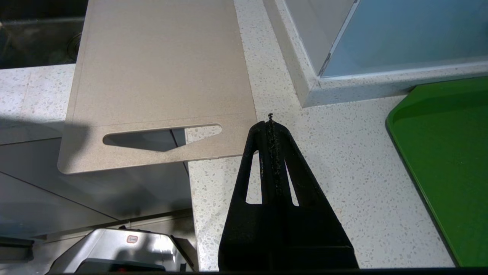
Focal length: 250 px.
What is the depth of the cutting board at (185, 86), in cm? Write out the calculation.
Actual size ≈ 25.3 cm
Opposite edges: (72, 86), (249, 86)
Apparent size = 249 - 72 = 177 px
Distance from the camera = focal length * actual size / apparent size = 250 * 25.3 / 177 = 35.7 cm
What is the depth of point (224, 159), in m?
0.317
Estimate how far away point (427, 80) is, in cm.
35.8
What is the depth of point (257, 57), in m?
0.397
